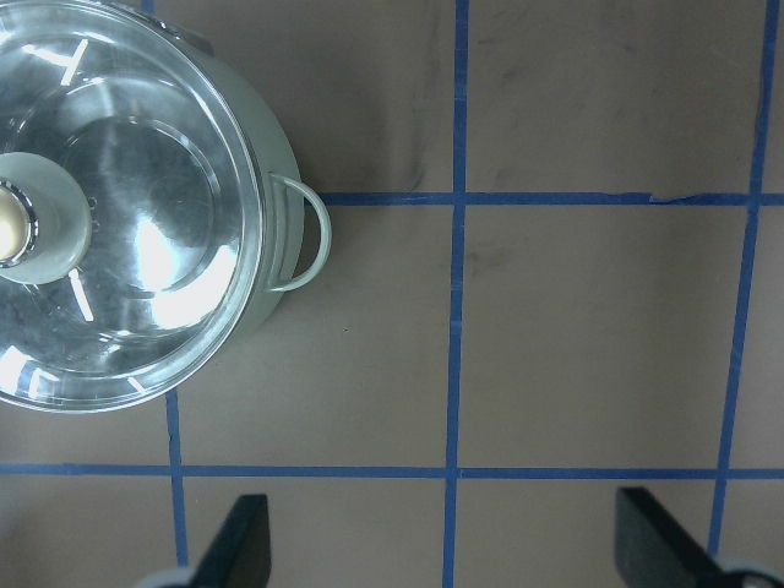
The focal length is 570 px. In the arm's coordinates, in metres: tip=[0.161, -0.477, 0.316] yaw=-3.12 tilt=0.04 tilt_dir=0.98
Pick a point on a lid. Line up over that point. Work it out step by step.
Lid: at (159, 245)
Where the gripper would land: (418, 315)
Gap right in the image ≈ -0.194 m
Gap up in the image ≈ 0.064 m
Image right, in the arm's axes = (cos(yaw), sin(yaw)) = (cos(-3.12), sin(-3.12)) = (-1.000, -0.022)
Image up, in the arm's axes = (-sin(yaw), cos(yaw)) = (0.022, -1.000)
Move = gap right * image right + gap up * image up = -0.194 * (-1.000, -0.022) + 0.064 * (0.022, -1.000) = (0.195, -0.060) m
New position = tip + move = (0.161, -0.477) + (0.195, -0.060) = (0.356, -0.537) m
Distance to move = sqrt(0.195^2 + (-0.060)^2) = 0.204 m
Lined up before moving (within 0.02 m)? 0.204 >= 0.02, so no
